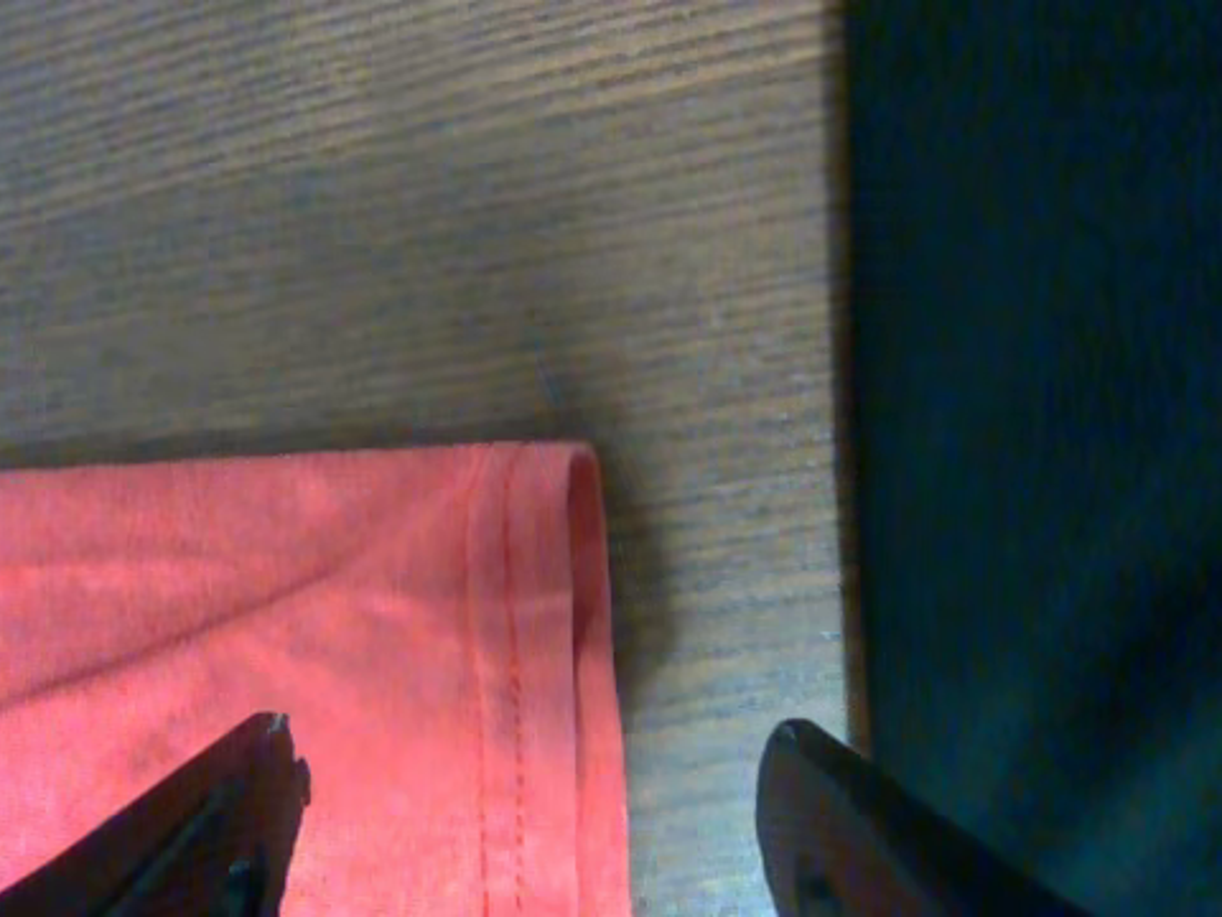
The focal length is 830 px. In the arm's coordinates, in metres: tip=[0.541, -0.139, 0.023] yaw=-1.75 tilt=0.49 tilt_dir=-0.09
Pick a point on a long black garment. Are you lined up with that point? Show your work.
Long black garment: pixel (1103, 138)
Going straight down, the gripper lands at: (534, 712)
Error right in the picture: about 0.077 m
Error up in the picture: about 0.079 m
Picture right, in the arm's axes = (cos(yaw), sin(yaw)) = (cos(-1.75), sin(-1.75)) = (-0.178, -0.984)
Picture up, in the arm's axes = (-sin(yaw), cos(yaw)) = (0.984, -0.178)
Move = error right * picture right + error up * picture up = 0.077 * (-0.178, -0.984) + 0.079 * (0.984, -0.178) = (0.064, -0.090) m
New position = tip + move = (0.541, -0.139) + (0.064, -0.090) = (0.605, -0.229) m
Distance to move = sqrt(0.064^2 + (-0.090)^2) = 0.110 m
Lined up (within 0.02 m)? 0.110 >= 0.02, so no
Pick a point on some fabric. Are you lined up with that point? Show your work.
Fabric: pixel (11, 632)
Going straight down, the gripper lands at: (534, 712)
Error right in the picture: about -0.080 m
Error up in the picture: about 0.010 m
Picture right, in the arm's axes = (cos(yaw), sin(yaw)) = (cos(-1.75), sin(-1.75)) = (-0.178, -0.984)
Picture up, in the arm's axes = (-sin(yaw), cos(yaw)) = (0.984, -0.178)
Move = error right * picture right + error up * picture up = -0.080 * (-0.178, -0.984) + 0.010 * (0.984, -0.178) = (0.024, 0.077) m
New position = tip + move = (0.541, -0.139) + (0.024, 0.077) = (0.565, -0.062) m
Distance to move = sqrt(0.024^2 + 0.077^2) = 0.081 m
Lined up (within 0.02 m)? 0.081 >= 0.02, so no
